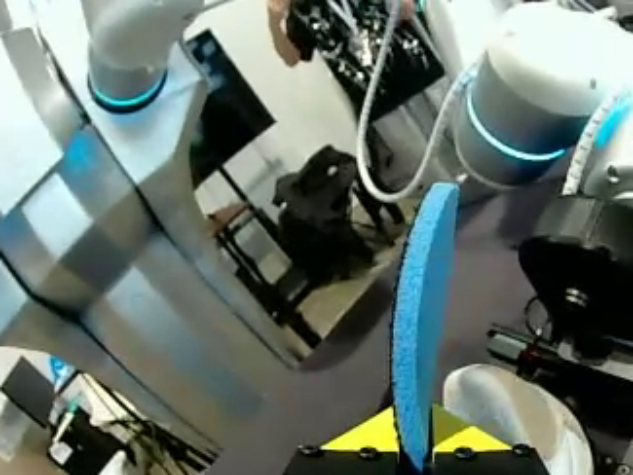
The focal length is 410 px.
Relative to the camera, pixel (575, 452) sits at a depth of 4.7 in.
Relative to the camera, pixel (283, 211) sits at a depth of 93.2 in.
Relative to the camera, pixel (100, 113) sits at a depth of 21.3 in.
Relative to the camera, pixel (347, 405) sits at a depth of 13.8 in.
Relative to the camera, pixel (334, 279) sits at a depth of 99.1 in.
